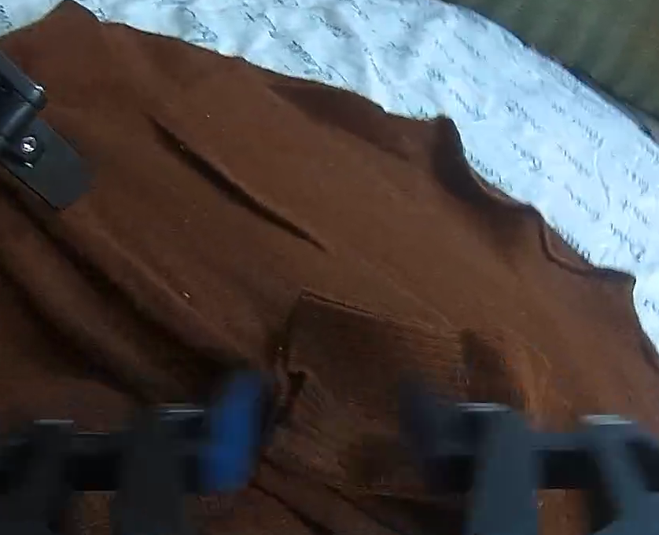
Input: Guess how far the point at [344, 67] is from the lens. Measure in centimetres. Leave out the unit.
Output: 40.0
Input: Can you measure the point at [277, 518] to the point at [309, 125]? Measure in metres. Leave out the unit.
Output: 0.226
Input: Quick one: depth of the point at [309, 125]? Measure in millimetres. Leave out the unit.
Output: 314
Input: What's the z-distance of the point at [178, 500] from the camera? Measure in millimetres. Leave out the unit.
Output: 68
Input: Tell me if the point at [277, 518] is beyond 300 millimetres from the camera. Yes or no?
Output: No
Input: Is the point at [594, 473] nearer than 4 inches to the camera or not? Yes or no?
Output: Yes
